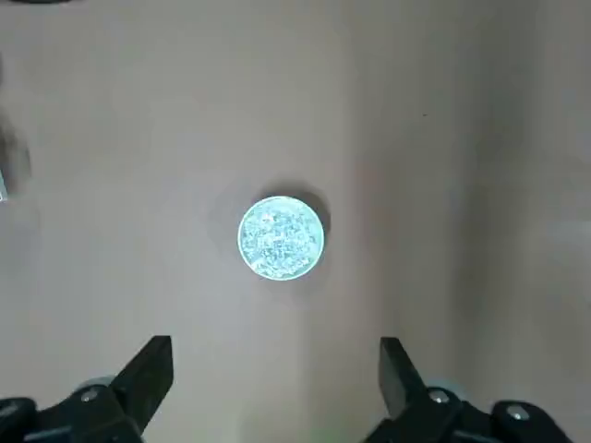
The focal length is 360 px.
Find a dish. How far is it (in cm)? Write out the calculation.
Location: (282, 237)
Edge pixels: (237, 238), (324, 238)
Size in the image = 324 - 237 = 87 px
Actual size ≈ 13.8 cm
Depth = focal length · actual size / size in the image = 360 · 13.8 / 87 = 57.1 cm
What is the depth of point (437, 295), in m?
0.628
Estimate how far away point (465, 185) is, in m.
0.600
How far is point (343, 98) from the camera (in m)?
0.583
